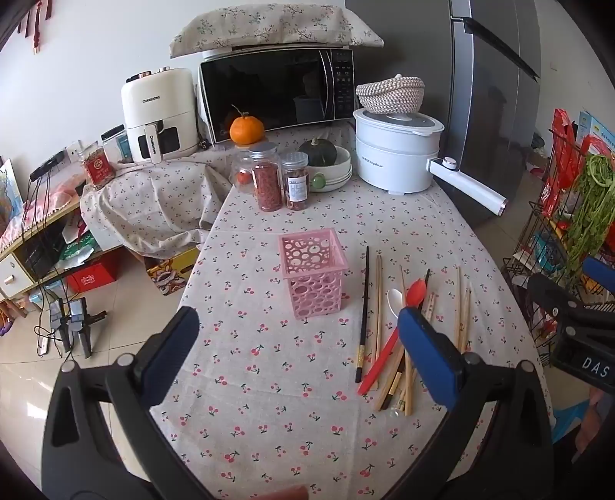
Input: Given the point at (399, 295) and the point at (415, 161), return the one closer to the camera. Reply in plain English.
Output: Should be the point at (399, 295).
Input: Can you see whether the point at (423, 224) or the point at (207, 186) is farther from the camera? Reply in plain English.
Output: The point at (207, 186) is further.
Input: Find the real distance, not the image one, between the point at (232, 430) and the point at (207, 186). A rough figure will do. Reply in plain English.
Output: It's about 61 cm.
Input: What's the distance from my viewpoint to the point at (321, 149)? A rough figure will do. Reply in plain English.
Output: Around 54 cm.
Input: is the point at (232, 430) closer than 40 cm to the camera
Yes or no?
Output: yes
